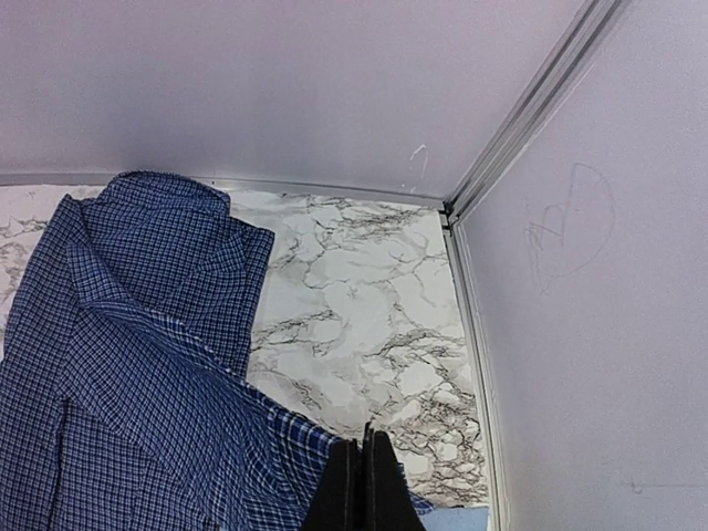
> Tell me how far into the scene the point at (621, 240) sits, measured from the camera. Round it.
approx. 12 in
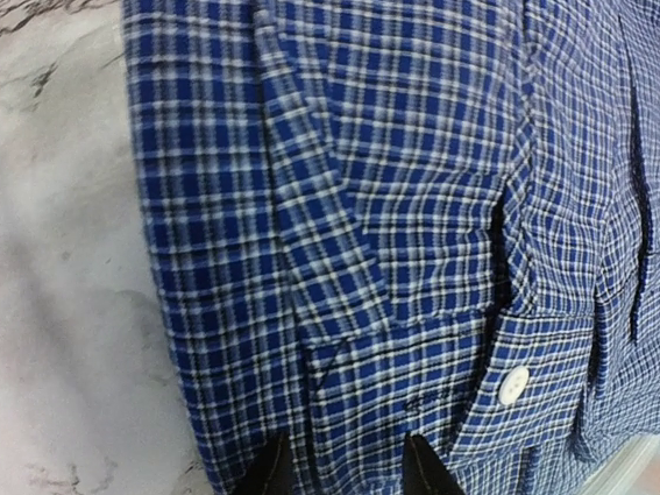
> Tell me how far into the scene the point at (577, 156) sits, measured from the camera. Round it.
approx. 4 in
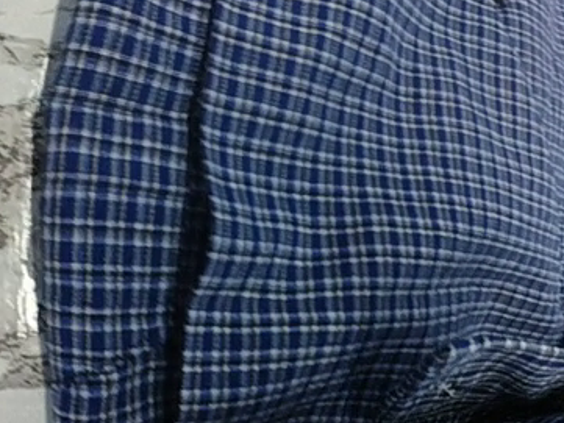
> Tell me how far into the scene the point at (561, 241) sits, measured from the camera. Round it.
approx. 9 in
